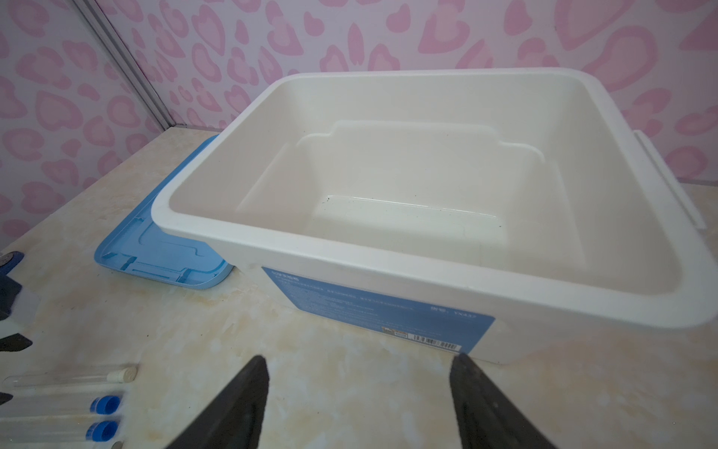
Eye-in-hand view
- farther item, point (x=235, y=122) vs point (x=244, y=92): point (x=244, y=92)
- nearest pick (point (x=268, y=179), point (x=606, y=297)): point (x=606, y=297)
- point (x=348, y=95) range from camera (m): 0.30
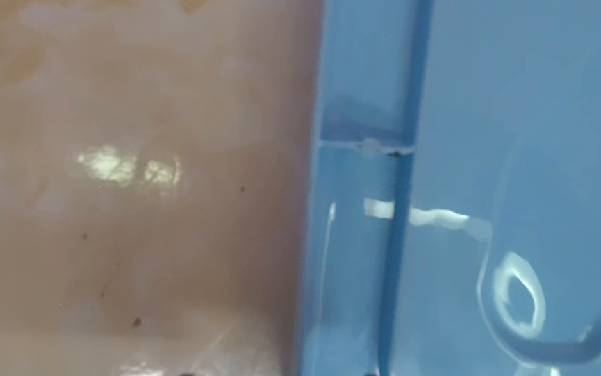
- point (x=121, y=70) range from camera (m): 0.10
